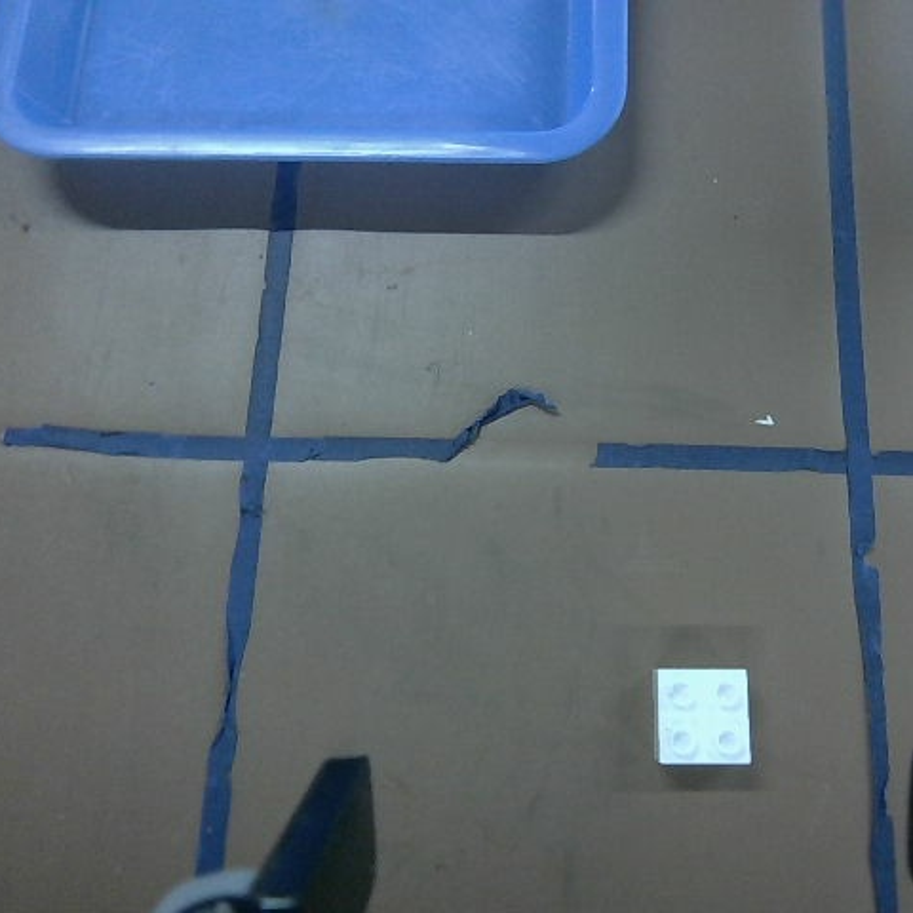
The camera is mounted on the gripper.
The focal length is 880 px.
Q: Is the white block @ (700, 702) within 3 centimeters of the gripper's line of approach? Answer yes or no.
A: no
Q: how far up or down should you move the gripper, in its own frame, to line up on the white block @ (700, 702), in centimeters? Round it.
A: 4 centimeters down
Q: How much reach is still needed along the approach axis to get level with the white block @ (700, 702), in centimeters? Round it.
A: around 15 centimeters
